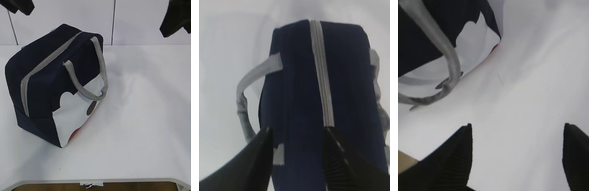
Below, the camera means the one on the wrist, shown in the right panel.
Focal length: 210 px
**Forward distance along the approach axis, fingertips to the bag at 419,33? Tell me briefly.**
Looks like 14.8 centimetres.

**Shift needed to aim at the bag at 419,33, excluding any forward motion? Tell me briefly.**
10.5 centimetres left and 3.7 centimetres up in the gripper frame.

